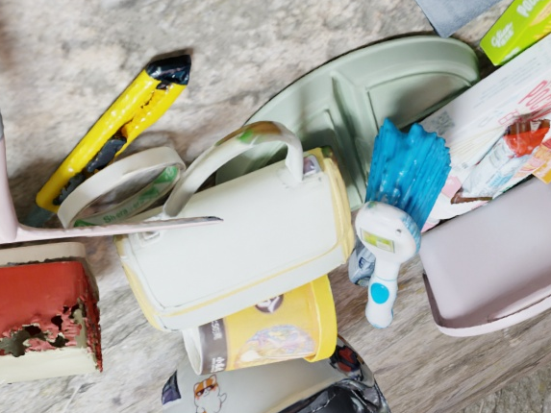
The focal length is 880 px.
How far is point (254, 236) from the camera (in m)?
0.579
